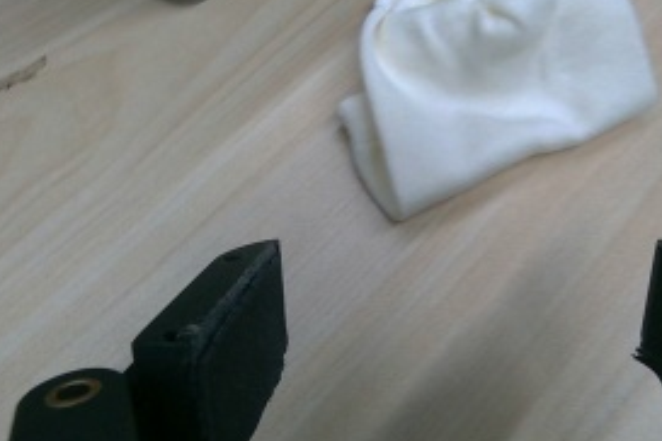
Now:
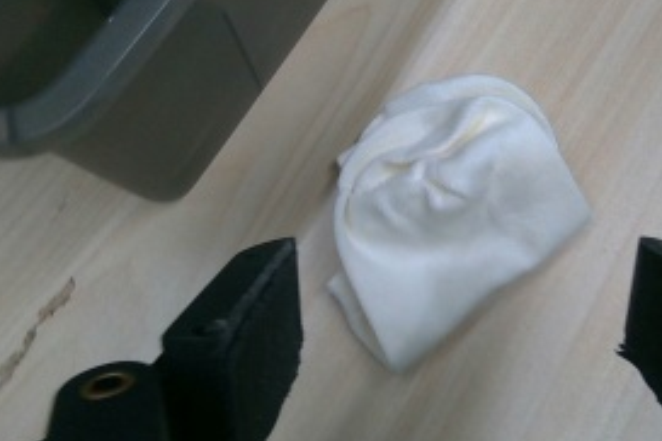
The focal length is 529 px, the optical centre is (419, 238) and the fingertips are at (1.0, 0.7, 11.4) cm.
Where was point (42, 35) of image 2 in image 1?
out of view
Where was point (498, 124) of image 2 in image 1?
out of view
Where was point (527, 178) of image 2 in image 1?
[591, 30]
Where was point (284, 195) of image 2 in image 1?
[310, 22]
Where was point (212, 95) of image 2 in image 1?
out of view
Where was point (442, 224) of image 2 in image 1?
[487, 63]
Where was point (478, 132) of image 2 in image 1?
out of view
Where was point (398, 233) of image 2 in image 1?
[434, 64]
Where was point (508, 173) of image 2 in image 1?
[571, 19]
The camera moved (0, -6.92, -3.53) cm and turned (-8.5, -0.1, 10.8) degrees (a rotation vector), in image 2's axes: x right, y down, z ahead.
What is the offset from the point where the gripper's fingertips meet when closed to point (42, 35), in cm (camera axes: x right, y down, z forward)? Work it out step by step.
Match in image 1: out of view, so can't triangulate
Depth by eye ≈ 19.0 cm
Right of the camera ≈ -13.7 cm
Down from the camera ≈ -7.4 cm
Offset = (right, down, depth) - fingertips = (-13.7, -7.4, 19.0) - (1.0, 0.7, 11.4) = (-14.7, -8.1, 7.6) cm
Would the fingertips close on that exact spot? no
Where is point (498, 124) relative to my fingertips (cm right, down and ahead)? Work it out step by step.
Match in image 1: out of view, so can't triangulate
Depth by eye ≈ 17.3 cm
Right of the camera = (x - centre x) × depth / focal length = (498 - 419) × 17.3 / 529 = 2.6 cm
Down from the camera = (y - centre y) × depth / focal length = (124 - 238) × 17.3 / 529 = -3.7 cm
Offset = (right, down, depth) - fingertips = (2.6, -3.7, 17.3) - (1.0, 0.7, 11.4) = (1.6, -4.4, 5.9) cm
Would the fingertips close on that exact spot? no
